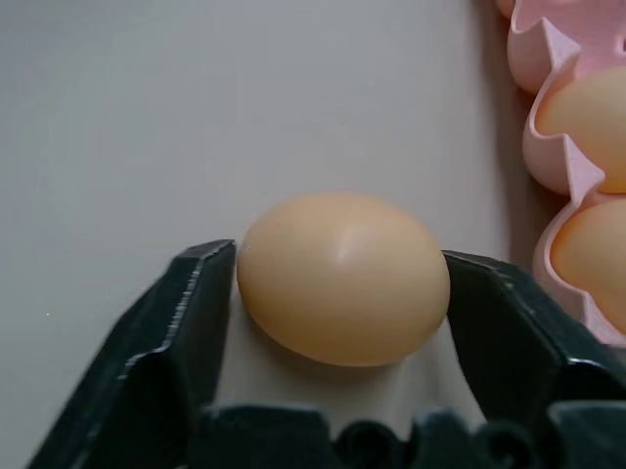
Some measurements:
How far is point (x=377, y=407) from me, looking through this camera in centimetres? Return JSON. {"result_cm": 9.1}
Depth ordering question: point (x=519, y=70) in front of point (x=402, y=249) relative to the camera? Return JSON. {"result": false}
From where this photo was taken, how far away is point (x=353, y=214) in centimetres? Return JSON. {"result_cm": 8.4}
